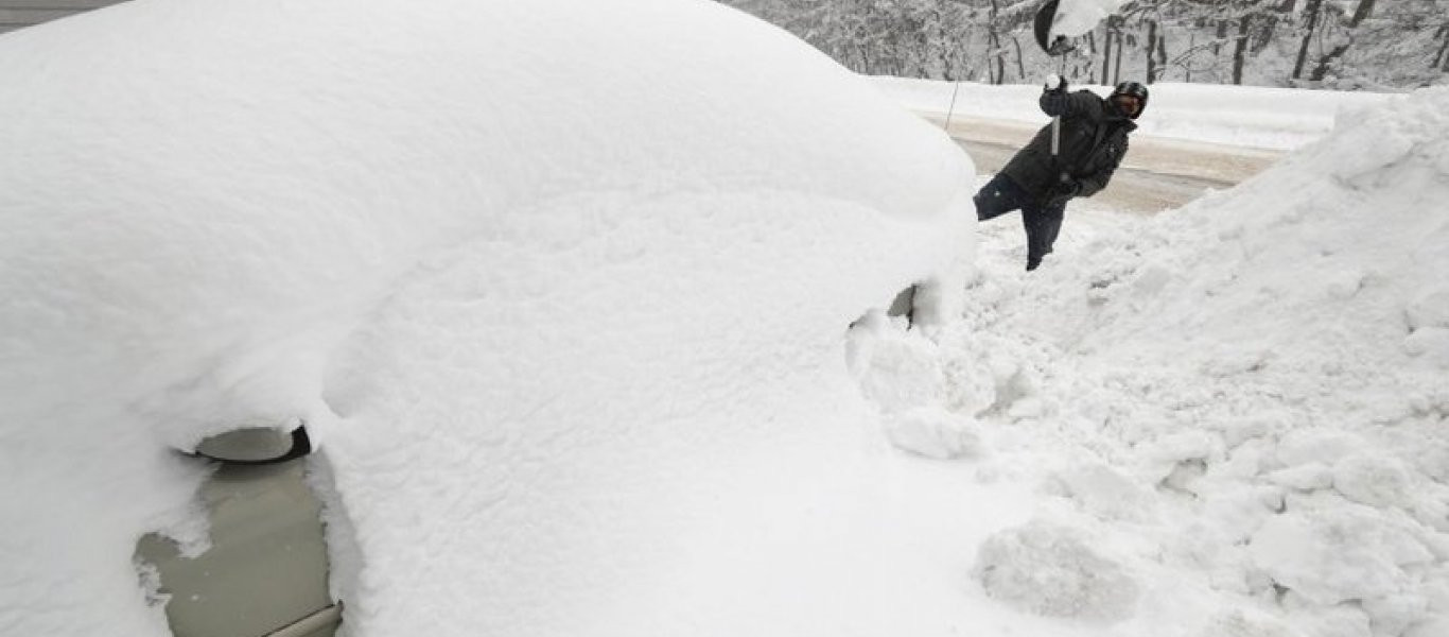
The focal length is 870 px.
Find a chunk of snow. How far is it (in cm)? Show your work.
Location: (1055, 573)
Edge pixels: (978, 552), (1136, 597)
Apparent span = √((1136 - 978)² + (597 - 552)²) = 164 px
Physical span ≈ 53.1 cm
Distance from the camera = focal length · physical span / apparent span = 870 · 53.1 / 164 = 281.7 cm
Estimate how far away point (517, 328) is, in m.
2.42
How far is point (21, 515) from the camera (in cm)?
196.5
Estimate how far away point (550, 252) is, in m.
2.50
